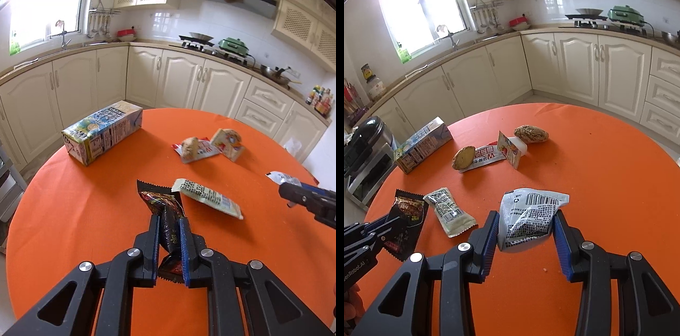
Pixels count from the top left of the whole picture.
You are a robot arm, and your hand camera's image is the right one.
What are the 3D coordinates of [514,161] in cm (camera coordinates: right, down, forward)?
(0.4, -0.8, 21.1)

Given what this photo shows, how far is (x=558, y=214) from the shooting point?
0.11 meters

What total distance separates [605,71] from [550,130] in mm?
1206

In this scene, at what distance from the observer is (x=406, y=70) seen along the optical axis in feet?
4.02

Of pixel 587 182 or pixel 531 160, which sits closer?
pixel 587 182

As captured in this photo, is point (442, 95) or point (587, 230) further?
point (442, 95)

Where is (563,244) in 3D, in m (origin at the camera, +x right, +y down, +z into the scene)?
(0.028, 0.042, 0.082)

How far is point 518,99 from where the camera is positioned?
5.595 ft

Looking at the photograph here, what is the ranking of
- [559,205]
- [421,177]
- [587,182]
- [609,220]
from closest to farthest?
[559,205]
[609,220]
[587,182]
[421,177]

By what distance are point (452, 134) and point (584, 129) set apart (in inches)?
9.51

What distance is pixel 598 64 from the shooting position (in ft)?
3.21

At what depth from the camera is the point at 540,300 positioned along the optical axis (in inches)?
4.28

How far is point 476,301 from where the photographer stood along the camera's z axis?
0.390 ft

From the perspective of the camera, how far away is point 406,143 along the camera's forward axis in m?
0.28

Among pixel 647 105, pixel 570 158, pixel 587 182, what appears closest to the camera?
pixel 587 182

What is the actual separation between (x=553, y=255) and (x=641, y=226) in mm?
94

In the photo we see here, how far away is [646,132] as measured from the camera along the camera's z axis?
3.310 feet

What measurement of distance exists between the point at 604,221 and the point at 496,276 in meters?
0.12

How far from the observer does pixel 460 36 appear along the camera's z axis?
4.520ft

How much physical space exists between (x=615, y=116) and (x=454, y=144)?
4.619 ft

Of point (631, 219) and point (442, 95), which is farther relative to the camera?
point (442, 95)

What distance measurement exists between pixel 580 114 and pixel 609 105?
4.084 feet

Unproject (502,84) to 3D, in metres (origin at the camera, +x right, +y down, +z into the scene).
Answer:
(-0.108, -0.817, 1.486)
